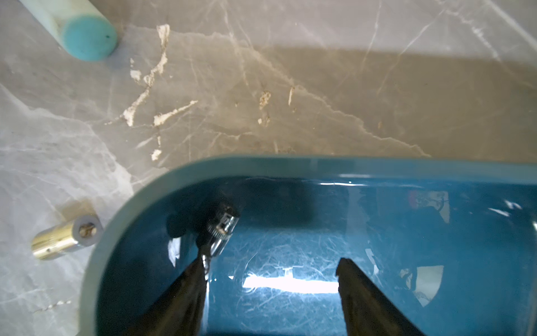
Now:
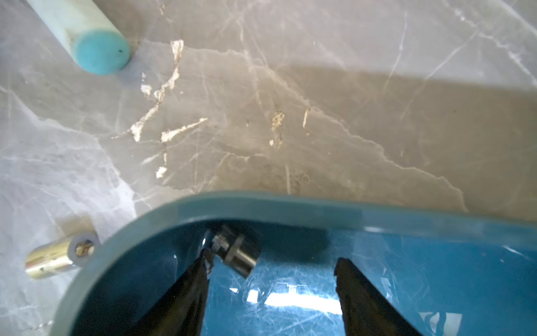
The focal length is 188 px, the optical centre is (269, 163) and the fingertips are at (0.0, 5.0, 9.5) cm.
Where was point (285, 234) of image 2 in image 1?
[276, 204]
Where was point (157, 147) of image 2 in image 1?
[151, 131]
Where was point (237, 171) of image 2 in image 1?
[229, 149]
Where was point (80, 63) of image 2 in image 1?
[69, 50]
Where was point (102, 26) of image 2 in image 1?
[88, 11]
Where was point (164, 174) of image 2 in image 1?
[159, 156]
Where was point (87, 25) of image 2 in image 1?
[74, 10]
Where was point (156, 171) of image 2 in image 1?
[151, 154]
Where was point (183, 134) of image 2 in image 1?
[175, 117]
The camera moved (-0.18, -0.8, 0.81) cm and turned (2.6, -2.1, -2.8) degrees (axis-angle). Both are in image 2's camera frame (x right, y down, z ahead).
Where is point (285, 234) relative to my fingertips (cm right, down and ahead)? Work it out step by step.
Same point in image 1: (276, 204)
Lens distortion: small, but non-square pixels can throw off triangulation
Depth ≈ 10.5 cm
Right of the camera ≈ 0.9 cm
Down from the camera ≈ 3.7 cm
From the fingertips = (right, down, depth) − fingertips = (0.9, 3.7, 10.5) − (0.0, 5.0, 9.5) = (0.9, -1.3, 1.0) cm
Between the fingers? maybe
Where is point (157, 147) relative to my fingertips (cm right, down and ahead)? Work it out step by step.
Same point in image 1: (151, 131)
Lens distortion: small
With the camera's turn undone = (151, 131) rotated by (-2.6, 2.1, 2.8) degrees = (163, 135)
Disparity in y = 135 − 147 = -12 px
Pixels from centre = 135 − 163 = -28 px
Depth = (focal length × move down − pixels from centre × move ahead) / disparity = (188 × (-0.8) − (-28) × 0.81) / (-12) = (-150.4 − (-22.68)) / (-12) = -127.72 / (-12) = 10.6 cm
Right of the camera = (x − centre x) × depth / focal length = (157 − 269) × 10.6 / 188 = -6.3 cm
Down from the camera = (y − centre y) × depth / focal length = (147 − 163) × 10.6 / 188 = -0.9 cm
From the fingertips = (right, down, depth) − fingertips = (-6.3, -0.9, 10.6) − (0.0, 5.0, 9.5) = (-6.3, -5.9, 1.1) cm
Between the fingers? no
